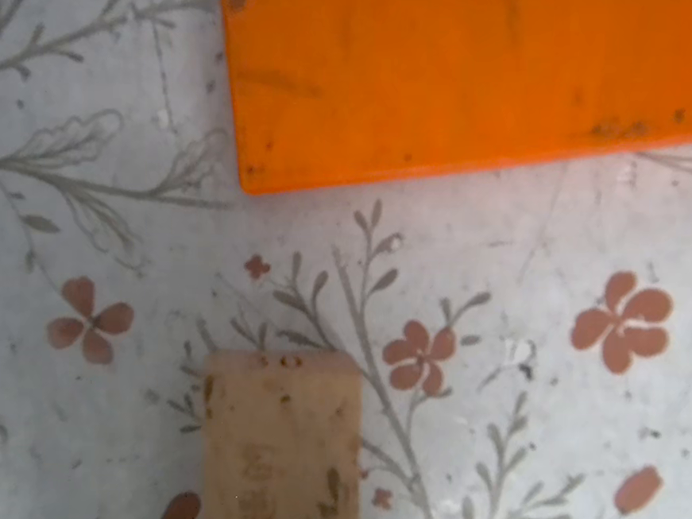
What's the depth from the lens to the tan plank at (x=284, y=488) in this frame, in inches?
3.0 in
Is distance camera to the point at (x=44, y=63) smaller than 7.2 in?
yes
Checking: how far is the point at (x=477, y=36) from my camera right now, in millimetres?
80 mm
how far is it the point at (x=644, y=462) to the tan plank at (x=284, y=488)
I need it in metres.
0.066 m
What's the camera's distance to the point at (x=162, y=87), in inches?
3.4 in
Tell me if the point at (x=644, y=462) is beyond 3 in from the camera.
yes
